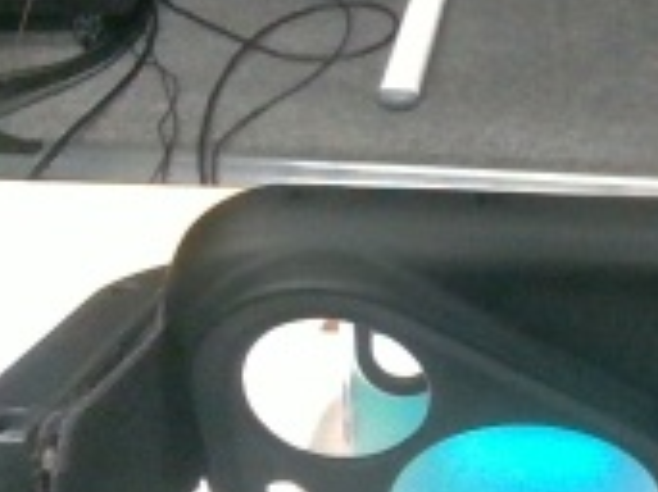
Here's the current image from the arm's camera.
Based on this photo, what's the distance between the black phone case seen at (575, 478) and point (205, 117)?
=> 57.9 inches
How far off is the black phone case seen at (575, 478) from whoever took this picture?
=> 3.1 inches
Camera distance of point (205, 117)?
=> 59.5 inches
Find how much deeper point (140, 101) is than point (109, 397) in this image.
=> 58.7 inches
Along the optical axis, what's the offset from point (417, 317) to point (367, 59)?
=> 58.3 inches
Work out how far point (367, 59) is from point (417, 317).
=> 59.9 inches
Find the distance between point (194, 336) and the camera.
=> 3.2 inches
